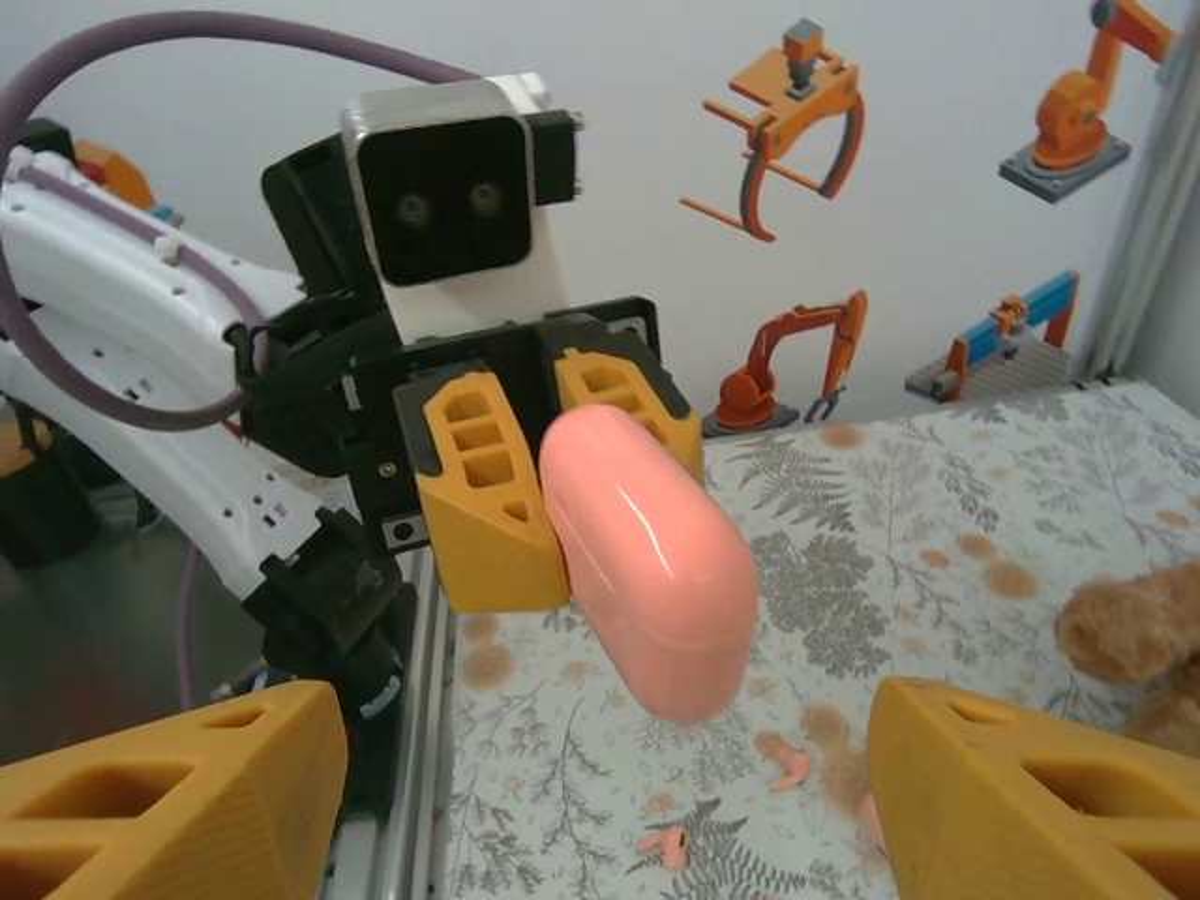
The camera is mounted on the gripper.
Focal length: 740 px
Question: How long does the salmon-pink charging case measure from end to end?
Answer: 2.4 in or so.

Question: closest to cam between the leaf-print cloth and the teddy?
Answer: The teddy is nearer.

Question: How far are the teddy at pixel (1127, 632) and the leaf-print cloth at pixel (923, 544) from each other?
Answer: Around 8.0 in, point to point.

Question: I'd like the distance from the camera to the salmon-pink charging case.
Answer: About 4.6 in.

